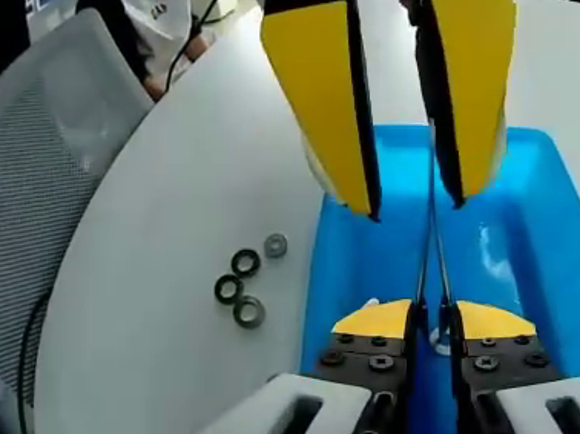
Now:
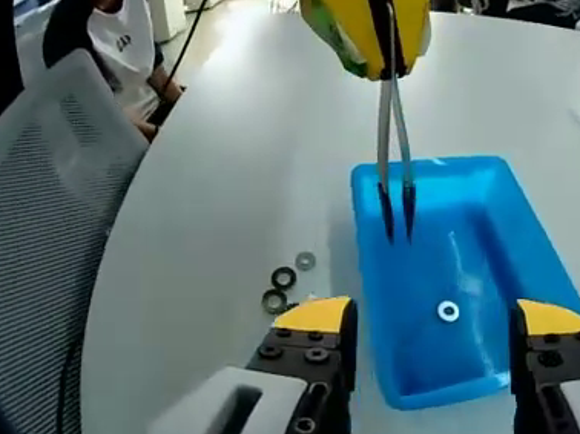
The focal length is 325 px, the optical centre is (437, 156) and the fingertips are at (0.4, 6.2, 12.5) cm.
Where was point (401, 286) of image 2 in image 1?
[399, 281]
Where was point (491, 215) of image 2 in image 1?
[527, 209]
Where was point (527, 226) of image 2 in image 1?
[574, 228]
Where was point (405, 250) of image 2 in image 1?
[414, 240]
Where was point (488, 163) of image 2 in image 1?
[531, 140]
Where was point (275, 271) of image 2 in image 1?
[237, 254]
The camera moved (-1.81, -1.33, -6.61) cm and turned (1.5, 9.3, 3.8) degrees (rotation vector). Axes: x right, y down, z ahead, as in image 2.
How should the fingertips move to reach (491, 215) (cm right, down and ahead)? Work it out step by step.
In image 1: (527, 209)
Lens distortion: too large to triangulate
Depth by eye ~ 26.7 cm
Right of the camera ~ 4.5 cm
Down from the camera ~ 5.0 cm
Offset = (right, down, depth) - fingertips = (4.5, 5.0, 26.7) - (0.4, 6.2, 12.5) = (4.1, -1.2, 14.2) cm
Between the fingers? no
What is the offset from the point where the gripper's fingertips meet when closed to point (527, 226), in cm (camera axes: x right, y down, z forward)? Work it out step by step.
In image 1: (574, 228)
Lens distortion: too large to triangulate
Depth by eye ~ 21.9 cm
Right of the camera ~ 6.3 cm
Down from the camera ~ 4.9 cm
Offset = (right, down, depth) - fingertips = (6.3, 4.9, 21.9) - (0.4, 6.2, 12.5) = (5.9, -1.3, 9.4) cm
Between the fingers? no
